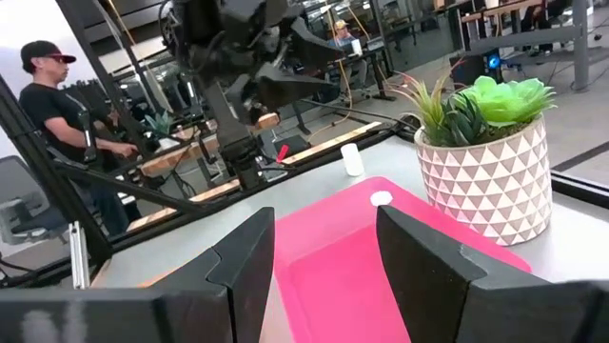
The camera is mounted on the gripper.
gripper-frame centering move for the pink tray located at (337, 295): 1.1 inches right, then 8.0 inches down
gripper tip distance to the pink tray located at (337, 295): 10.8 inches
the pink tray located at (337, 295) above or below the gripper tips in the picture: below
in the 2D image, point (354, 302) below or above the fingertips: below
